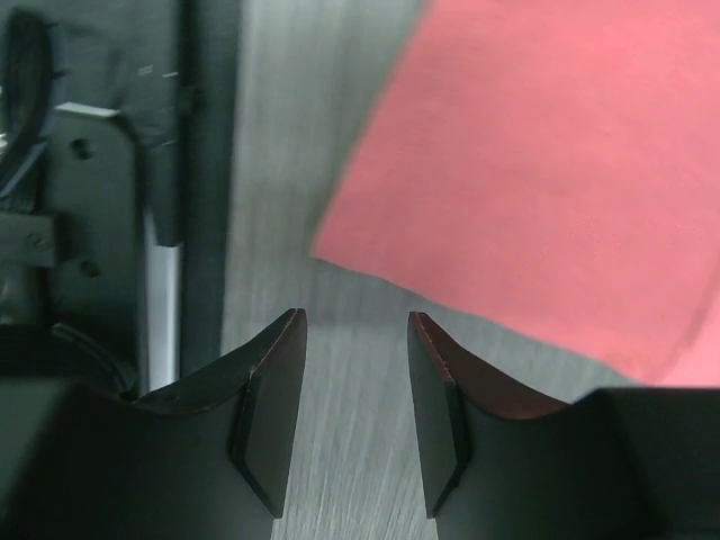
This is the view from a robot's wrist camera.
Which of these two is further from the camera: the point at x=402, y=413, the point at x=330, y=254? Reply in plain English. The point at x=402, y=413 sits farther back.
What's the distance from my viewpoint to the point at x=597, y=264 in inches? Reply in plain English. I'd estimate 7.0 inches.
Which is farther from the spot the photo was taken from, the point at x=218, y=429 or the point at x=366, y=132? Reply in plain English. It's the point at x=366, y=132.
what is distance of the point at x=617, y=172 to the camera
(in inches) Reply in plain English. It's about 6.4 inches away.
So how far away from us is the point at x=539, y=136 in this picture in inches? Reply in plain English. Roughly 6.0 inches.
